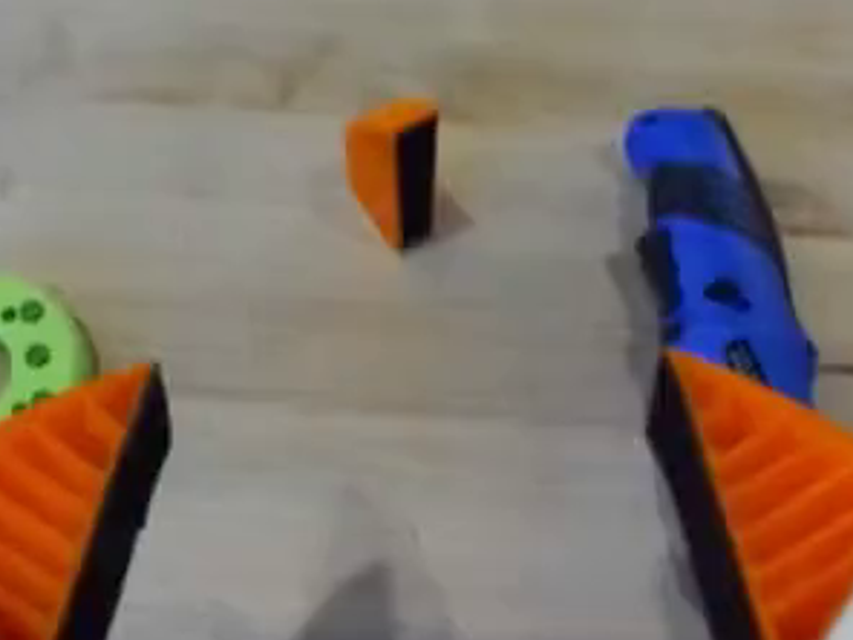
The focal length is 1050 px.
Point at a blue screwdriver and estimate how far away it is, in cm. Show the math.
Position in the image: (718, 272)
Edge pixels: (648, 282), (776, 240)
Size in pixels = √((776 − 648)² + (282 − 240)²) = 135 px
True size ≈ 5.0 cm
Depth = focal length × true size ÷ size in pixels = 1050 × 5.0 ÷ 135 = 38.9 cm
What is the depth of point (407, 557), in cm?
38.6
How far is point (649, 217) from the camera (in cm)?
41.9
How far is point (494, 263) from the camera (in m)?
0.435
